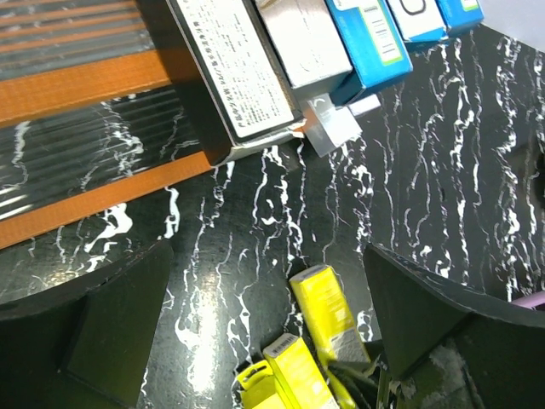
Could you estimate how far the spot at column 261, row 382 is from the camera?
about 35.2 centimetres
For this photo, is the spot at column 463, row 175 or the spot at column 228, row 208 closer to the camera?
the spot at column 228, row 208
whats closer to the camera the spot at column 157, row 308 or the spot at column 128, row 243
the spot at column 157, row 308
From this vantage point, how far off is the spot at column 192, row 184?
about 35.9 centimetres
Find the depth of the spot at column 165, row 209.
about 34.6 centimetres
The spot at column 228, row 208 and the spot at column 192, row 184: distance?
about 4.8 centimetres
